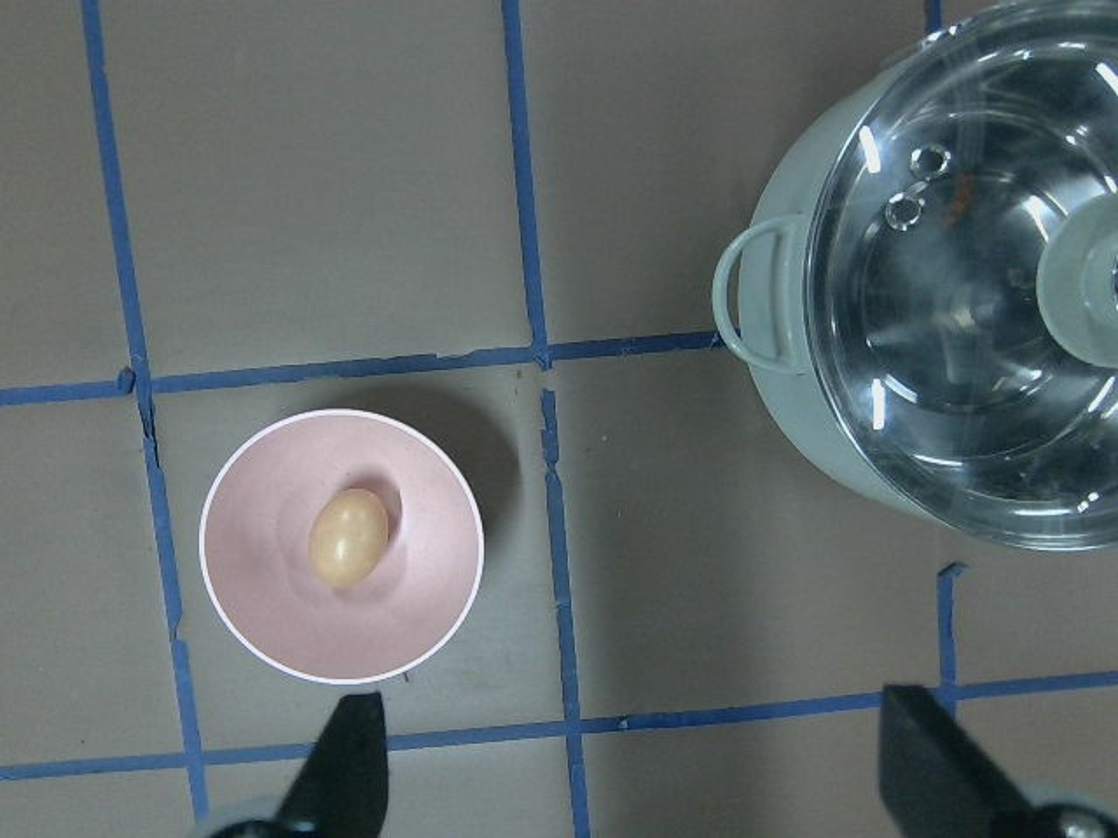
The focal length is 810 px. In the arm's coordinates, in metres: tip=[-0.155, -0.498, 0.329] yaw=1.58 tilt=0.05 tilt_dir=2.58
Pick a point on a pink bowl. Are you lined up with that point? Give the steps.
Pink bowl: at (367, 632)
Where the gripper would land: (574, 475)
Gap right in the image ~ -0.123 m
Gap up in the image ~ -0.086 m
Image right, in the arm's axes = (cos(yaw), sin(yaw)) = (cos(1.58), sin(1.58)) = (-0.009, 1.000)
Image up, in the arm's axes = (-sin(yaw), cos(yaw)) = (-1.000, -0.009)
Move = gap right * image right + gap up * image up = -0.123 * (-0.009, 1.000) + (-0.086) * (-1.000, -0.009) = (0.087, -0.122) m
New position = tip + move = (-0.155, -0.498) + (0.087, -0.122) = (-0.068, -0.620) m
Distance to move = sqrt(0.087**2 + (-0.122)**2) = 0.150 m
Lined up (within 0.02 m)? 0.150 >= 0.02, so no
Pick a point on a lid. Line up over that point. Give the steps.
Lid: at (965, 254)
Where the gripper would land: (574, 475)
Gap right in the image ~ 0.210 m
Gap up in the image ~ 0.124 m
Image right, in the arm's axes = (cos(yaw), sin(yaw)) = (cos(1.58), sin(1.58)) = (-0.009, 1.000)
Image up, in the arm's axes = (-sin(yaw), cos(yaw)) = (-1.000, -0.009)
Move = gap right * image right + gap up * image up = 0.210 * (-0.009, 1.000) + 0.124 * (-1.000, -0.009) = (-0.126, 0.209) m
New position = tip + move = (-0.155, -0.498) + (-0.126, 0.209) = (-0.281, -0.289) m
Distance to move = sqrt((-0.126)**2 + 0.209**2) = 0.244 m
Lined up already (within 0.02 m)? 0.244 >= 0.02, so no
